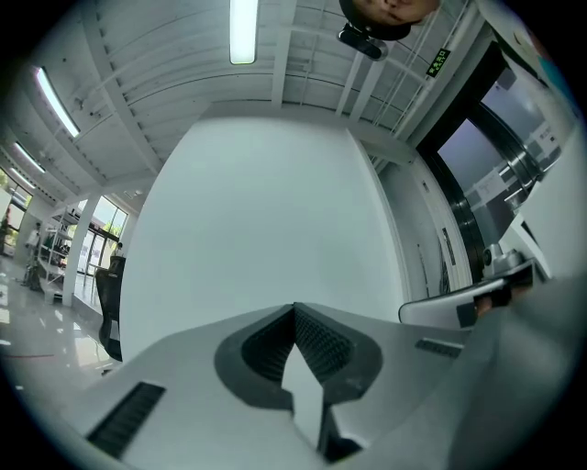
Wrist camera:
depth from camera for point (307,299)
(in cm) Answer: Looks like 59.4 cm.
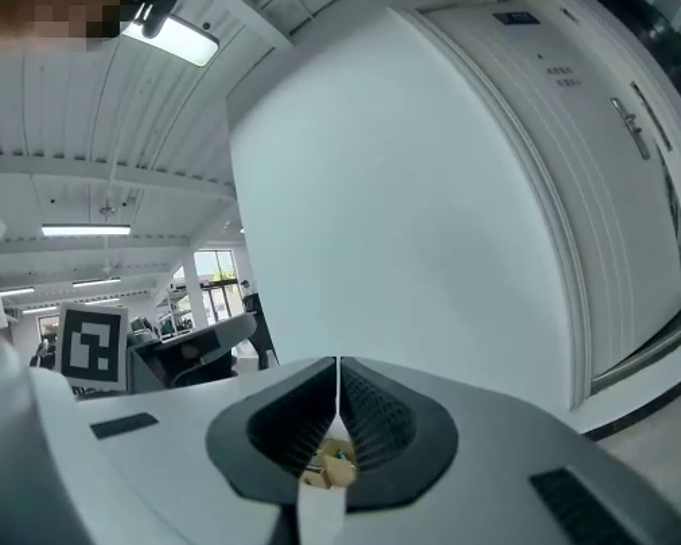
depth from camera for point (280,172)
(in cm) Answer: Looks like 108.6 cm.
